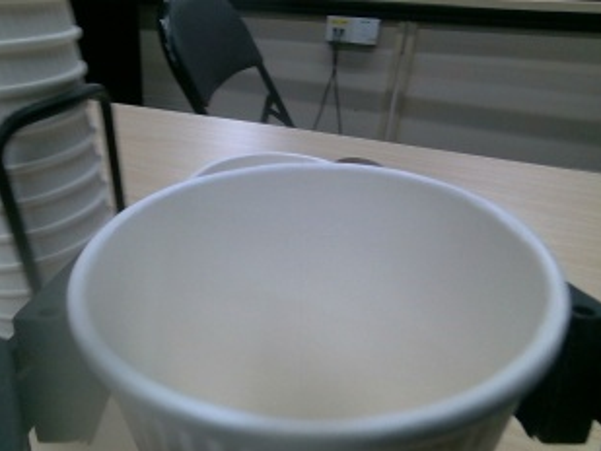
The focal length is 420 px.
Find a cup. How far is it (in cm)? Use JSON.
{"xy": [318, 321], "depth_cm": 10.3}
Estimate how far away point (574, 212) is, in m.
0.352
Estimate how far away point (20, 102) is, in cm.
15.8
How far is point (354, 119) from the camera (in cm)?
159.2
